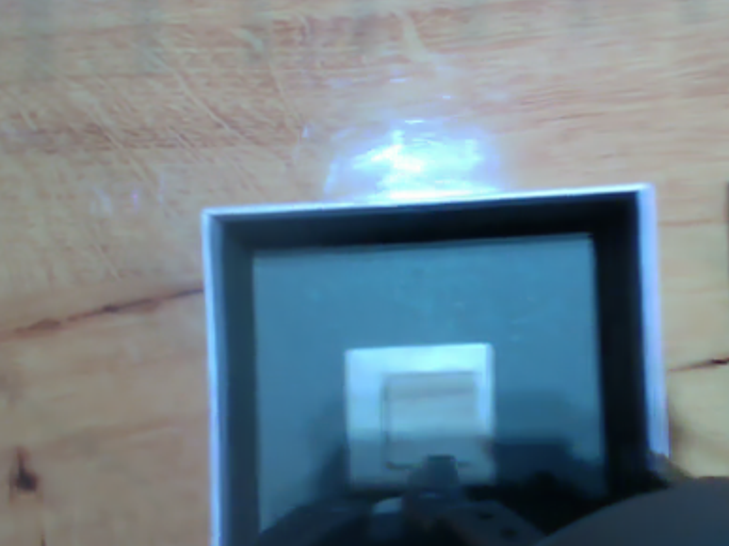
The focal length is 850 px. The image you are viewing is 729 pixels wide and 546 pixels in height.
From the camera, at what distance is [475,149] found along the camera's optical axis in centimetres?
35.3

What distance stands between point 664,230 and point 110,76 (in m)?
0.239

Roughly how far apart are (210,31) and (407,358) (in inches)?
6.53

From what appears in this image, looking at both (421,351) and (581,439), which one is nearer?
(421,351)

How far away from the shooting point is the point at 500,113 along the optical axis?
354 mm

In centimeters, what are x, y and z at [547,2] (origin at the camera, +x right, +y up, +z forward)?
(7.6, 11.3, 35.5)

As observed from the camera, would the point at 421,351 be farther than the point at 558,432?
No

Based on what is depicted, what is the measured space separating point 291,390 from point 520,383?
9.3 cm

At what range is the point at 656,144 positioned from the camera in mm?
351

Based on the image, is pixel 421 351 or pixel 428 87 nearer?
pixel 421 351

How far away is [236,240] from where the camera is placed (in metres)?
0.315

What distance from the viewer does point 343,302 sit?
13.61 inches

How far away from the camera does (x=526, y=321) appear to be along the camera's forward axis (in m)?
0.344

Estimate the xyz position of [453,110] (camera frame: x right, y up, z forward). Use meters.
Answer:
(0.037, 0.068, 0.354)

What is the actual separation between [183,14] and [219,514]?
20.6 centimetres

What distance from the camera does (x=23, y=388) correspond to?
0.355 m

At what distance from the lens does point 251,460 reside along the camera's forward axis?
12.98 inches

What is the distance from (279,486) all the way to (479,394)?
9.9 centimetres

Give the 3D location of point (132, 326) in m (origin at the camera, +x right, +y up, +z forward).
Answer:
(-0.095, -0.022, 0.355)

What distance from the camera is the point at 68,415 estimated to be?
0.354 meters
